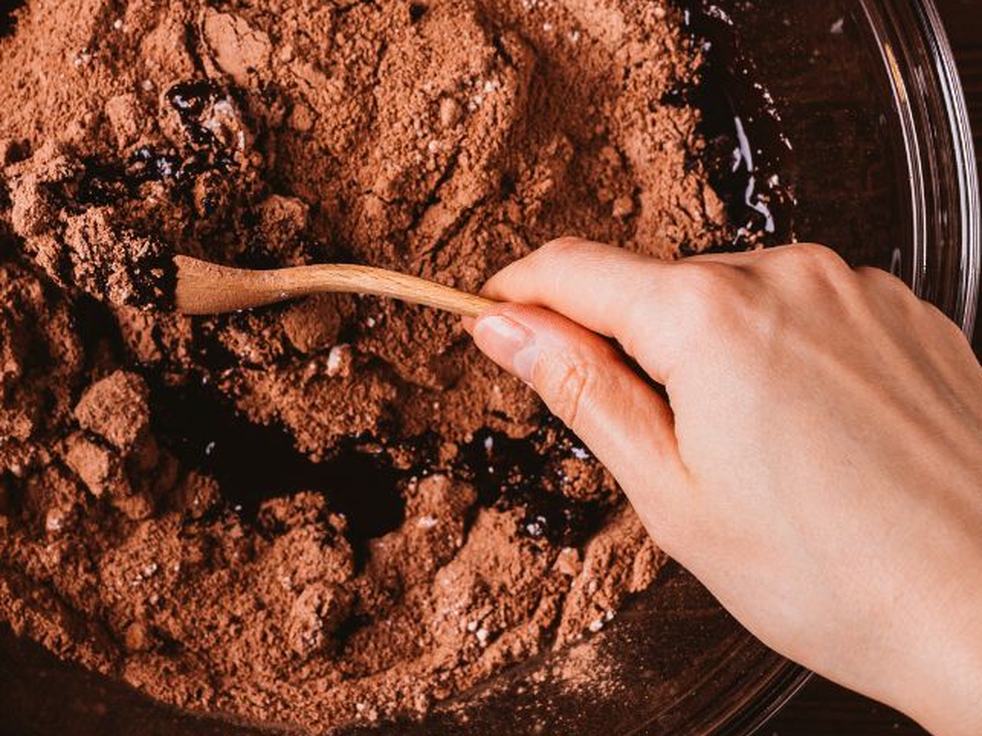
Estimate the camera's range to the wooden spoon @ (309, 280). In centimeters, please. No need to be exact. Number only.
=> 40
